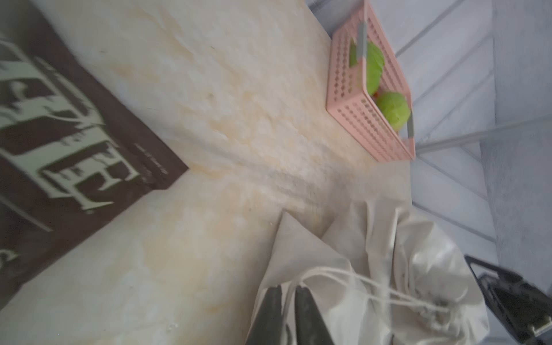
What vertical jog, in the gripper's own frame, puts the fingertips in line with the pink basket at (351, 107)? [millimeters] Digits only. Use signs: + is down. -46
How far is the pink basket beyond where the jaws currently end, along the gripper axis? [millimeters] Digits only. 298
Measure the sideways offset of the pink basket from the jaws. [millimeters] Digits only. Use signs: + is right. 122
